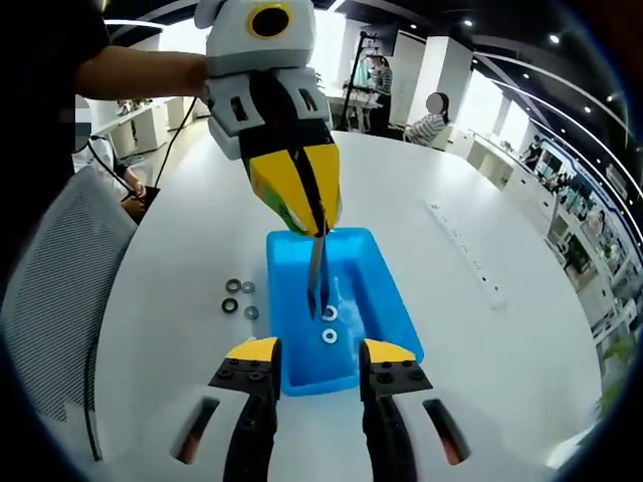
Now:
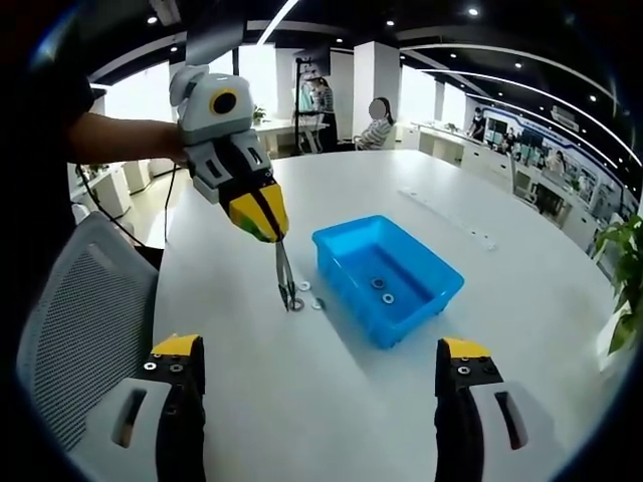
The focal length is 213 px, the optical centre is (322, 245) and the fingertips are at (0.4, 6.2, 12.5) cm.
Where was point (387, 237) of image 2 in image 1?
[366, 258]
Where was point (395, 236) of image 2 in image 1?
[373, 260]
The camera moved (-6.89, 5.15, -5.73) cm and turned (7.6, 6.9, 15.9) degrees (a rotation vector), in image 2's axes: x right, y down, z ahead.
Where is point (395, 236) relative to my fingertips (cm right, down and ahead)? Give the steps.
Same point in image 1: (373, 260)
Lens distortion: small
Without the rotation = (373, 260) rotated by (-7.6, -6.9, -15.9) degrees = (353, 277)
Disparity in x = 353 − 395 = -42 px
Pixels from centre = 353 − 322 = 31 px
Depth = (focal length × move right − pixels from centre × move ahead) ÷ disparity = (213 × (-6.89) − 31 × (-5.73)) ÷ (-42) = (-1467.57 − (-177.63)) ÷ (-42) = -1289.94 ÷ (-42) = 30.7 cm
Right of the camera ≈ 10.9 cm
Down from the camera ≈ -1.4 cm
Offset = (right, down, depth) − fingertips = (10.9, -1.4, 30.7) − (0.4, 6.2, 12.5) = (10.5, -7.6, 18.2) cm
Would the fingertips close on that exact spot? no
